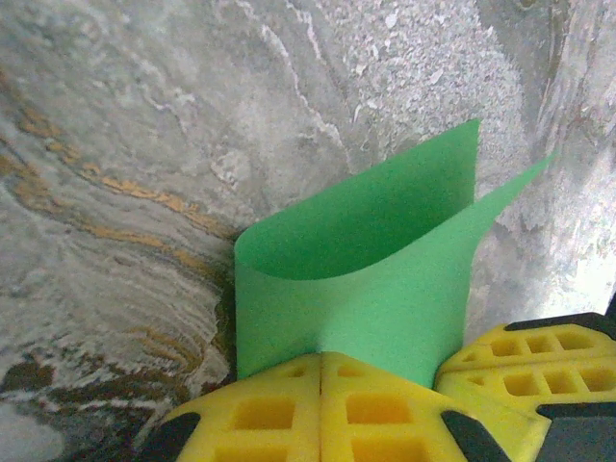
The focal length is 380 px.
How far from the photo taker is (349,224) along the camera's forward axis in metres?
0.088

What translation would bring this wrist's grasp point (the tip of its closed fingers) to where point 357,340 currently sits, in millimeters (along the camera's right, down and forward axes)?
(11, -6, 9)

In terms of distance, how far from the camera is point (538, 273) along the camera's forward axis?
0.703 ft

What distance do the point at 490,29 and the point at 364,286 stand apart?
84mm

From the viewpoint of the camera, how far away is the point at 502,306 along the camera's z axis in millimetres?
185

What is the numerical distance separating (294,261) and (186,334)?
0.084ft

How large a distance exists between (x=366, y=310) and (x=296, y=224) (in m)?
0.037

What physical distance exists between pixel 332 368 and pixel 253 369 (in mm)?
16

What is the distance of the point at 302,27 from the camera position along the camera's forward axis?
0.216 feet

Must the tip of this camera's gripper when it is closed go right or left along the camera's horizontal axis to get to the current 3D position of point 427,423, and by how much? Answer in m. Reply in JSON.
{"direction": "right", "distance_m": 0.017}

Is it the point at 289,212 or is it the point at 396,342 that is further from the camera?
the point at 396,342

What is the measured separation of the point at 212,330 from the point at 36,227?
0.110 feet

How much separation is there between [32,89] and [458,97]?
0.100 m

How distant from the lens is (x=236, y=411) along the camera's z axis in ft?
0.217

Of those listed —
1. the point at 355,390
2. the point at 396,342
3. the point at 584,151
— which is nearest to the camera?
the point at 355,390

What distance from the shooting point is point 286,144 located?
0.070 m

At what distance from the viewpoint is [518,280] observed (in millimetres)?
191

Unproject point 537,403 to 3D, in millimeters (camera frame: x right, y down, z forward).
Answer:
(72, 55, 120)

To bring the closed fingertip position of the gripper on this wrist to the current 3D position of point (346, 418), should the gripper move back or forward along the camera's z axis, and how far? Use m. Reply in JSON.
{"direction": "back", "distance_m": 0.031}

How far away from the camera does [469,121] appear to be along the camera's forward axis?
11.4 centimetres

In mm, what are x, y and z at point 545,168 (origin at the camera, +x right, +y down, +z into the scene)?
(107, -29, 173)

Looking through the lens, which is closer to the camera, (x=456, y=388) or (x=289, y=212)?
(x=289, y=212)

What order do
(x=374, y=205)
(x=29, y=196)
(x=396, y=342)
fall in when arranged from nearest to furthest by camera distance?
(x=29, y=196), (x=374, y=205), (x=396, y=342)

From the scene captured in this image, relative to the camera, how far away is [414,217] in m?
0.106

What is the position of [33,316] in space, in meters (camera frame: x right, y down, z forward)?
(-0.037, 0.011, 0.049)

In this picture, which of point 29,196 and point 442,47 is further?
point 442,47

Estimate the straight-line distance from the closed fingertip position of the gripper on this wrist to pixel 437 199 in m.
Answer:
0.060
